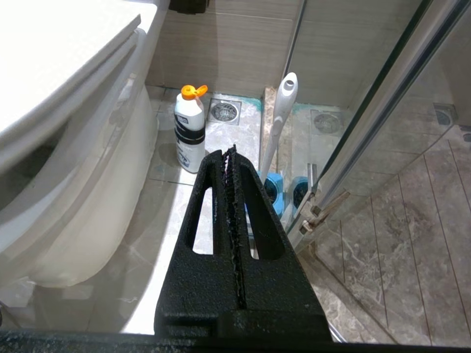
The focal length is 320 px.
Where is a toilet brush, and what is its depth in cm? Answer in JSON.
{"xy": [281, 118], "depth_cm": 44.7}
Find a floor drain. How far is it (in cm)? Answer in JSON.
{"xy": [224, 111], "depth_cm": 95.7}
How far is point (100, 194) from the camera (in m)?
0.604
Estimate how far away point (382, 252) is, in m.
0.693
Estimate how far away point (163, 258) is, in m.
0.709
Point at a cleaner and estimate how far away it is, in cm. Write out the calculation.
Pixel: (190, 133)
Opposite edges: (174, 129), (205, 129)
Size in pixels = 205 - 174 = 31 px
Actual size ≈ 7.0 cm
Depth = focal length · actual size / size in pixels = 320 · 7.0 / 31 = 72.3 cm
